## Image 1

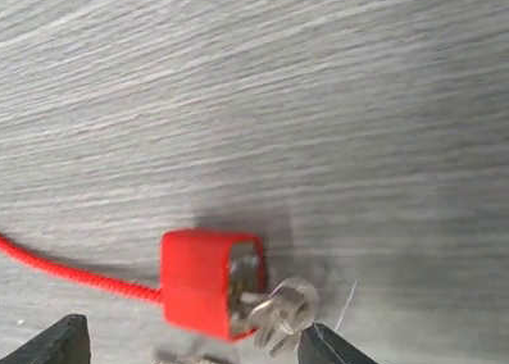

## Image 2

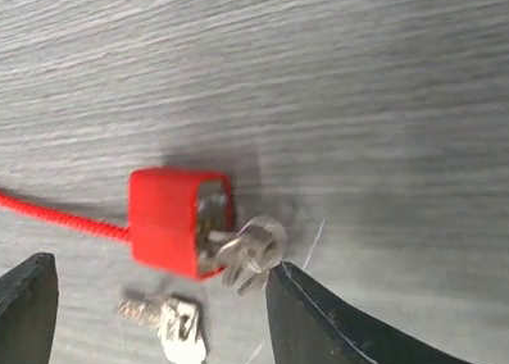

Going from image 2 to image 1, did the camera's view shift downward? no
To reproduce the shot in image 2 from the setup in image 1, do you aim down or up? down
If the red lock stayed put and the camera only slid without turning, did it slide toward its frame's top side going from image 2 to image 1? yes
